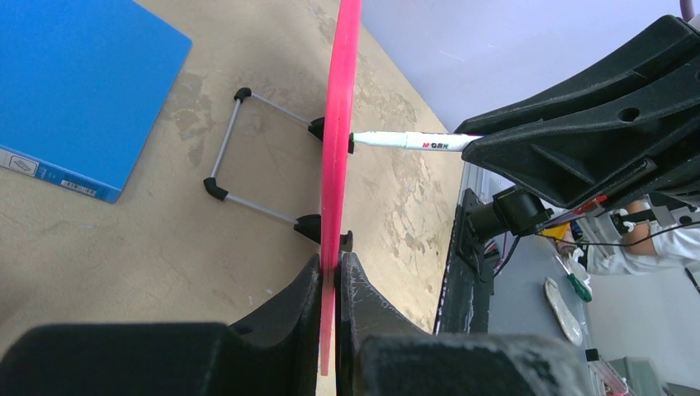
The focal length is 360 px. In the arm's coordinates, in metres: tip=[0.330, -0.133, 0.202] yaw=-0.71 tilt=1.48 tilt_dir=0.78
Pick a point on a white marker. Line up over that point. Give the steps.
White marker: at (414, 140)
Where the gripper would land: (178, 347)
Gap right in the image ≈ 0.035 m
Gap up in the image ≈ 0.076 m
Image right, in the arm's axes = (cos(yaw), sin(yaw)) = (cos(-0.71), sin(-0.71)) = (0.758, -0.652)
Image up, in the arm's axes = (-sin(yaw), cos(yaw)) = (0.652, 0.758)
Move = gap right × image right + gap up × image up = 0.035 × (0.758, -0.652) + 0.076 × (0.652, 0.758) = (0.076, 0.035) m
New position = tip + move = (0.330, -0.133) + (0.076, 0.035) = (0.406, -0.098) m
Length of the move = √(0.076² + 0.035²) = 0.084 m
Lined up to begin with (within 0.02 m)? 0.084 ≥ 0.02, so no
